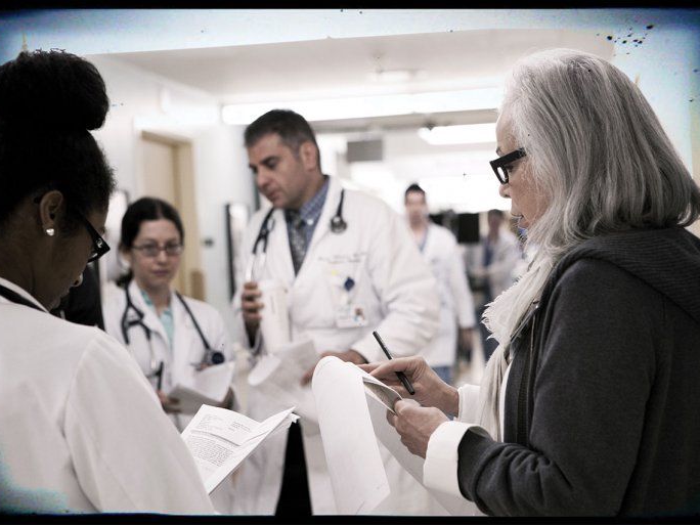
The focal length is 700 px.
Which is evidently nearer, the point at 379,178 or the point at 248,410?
the point at 248,410

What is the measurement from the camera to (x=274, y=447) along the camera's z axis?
86.9 inches

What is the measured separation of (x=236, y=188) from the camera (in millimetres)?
4702

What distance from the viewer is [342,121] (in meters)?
1.78

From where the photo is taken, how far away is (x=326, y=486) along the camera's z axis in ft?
7.02

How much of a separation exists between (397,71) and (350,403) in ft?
1.90

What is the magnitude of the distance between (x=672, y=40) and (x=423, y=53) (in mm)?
377

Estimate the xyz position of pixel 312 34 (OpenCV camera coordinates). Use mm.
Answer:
(-58, -355, 1093)

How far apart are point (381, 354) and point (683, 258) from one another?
1.20 metres

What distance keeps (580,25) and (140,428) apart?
2.73ft

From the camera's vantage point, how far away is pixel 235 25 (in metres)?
1.08

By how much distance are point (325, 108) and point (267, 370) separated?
2.69 ft

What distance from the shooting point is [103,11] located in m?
1.04

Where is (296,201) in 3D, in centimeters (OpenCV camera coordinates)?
(-17, -19, 217)

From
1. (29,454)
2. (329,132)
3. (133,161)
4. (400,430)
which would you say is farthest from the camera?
(329,132)

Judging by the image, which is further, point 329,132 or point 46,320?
point 329,132

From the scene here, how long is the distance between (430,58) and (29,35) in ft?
2.04

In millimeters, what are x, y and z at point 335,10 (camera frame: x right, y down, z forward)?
(-22, -369, 1029)

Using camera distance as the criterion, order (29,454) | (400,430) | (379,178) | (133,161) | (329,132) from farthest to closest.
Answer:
(379,178), (329,132), (133,161), (400,430), (29,454)

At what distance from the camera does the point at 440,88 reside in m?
1.21

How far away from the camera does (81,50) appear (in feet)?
3.46

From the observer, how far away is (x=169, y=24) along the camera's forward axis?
1074mm
